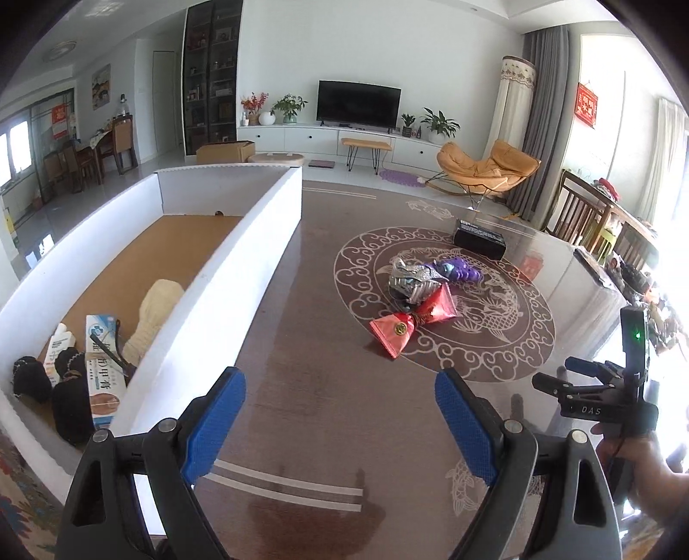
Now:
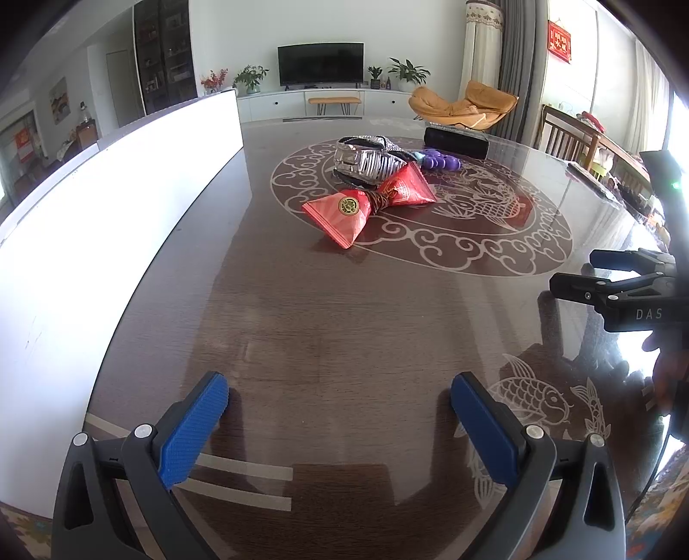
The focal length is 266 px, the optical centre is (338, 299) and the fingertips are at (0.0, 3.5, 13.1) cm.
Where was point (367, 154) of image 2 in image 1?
[417, 287]
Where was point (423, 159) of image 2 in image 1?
[451, 271]
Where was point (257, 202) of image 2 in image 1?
[327, 300]
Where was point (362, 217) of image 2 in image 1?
[407, 336]
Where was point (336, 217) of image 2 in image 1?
[391, 335]
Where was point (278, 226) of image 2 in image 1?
[347, 330]
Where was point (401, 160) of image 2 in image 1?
[437, 282]
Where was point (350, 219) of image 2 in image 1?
[400, 338]
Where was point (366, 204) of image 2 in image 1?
[411, 326]
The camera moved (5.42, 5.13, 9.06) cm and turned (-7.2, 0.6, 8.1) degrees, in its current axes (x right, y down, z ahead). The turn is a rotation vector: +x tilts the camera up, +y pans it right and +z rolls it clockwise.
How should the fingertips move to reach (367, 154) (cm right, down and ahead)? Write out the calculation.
Match in image 1: (417, 287)
Lens distortion: too large to triangulate
Estimated depth ~ 18.0 cm
Right of the camera ~ 2.2 cm
Down from the camera ~ -11.1 cm
From the fingertips = (right, down, depth) - fingertips = (2.2, -11.1, 18.0) - (0.0, 3.5, 13.1) = (2.2, -14.6, 4.9) cm
Would the fingertips close on that exact spot? no
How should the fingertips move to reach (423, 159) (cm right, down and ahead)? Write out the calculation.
Match in image 1: (451, 271)
Lens distortion: too large to triangulate
Estimated depth ~ 25.8 cm
Right of the camera ~ 9.5 cm
Down from the camera ~ -15.7 cm
From the fingertips = (right, down, depth) - fingertips = (9.5, -15.7, 25.8) - (0.0, 3.5, 13.1) = (9.5, -19.2, 12.7) cm
Would the fingertips close on that exact spot? no
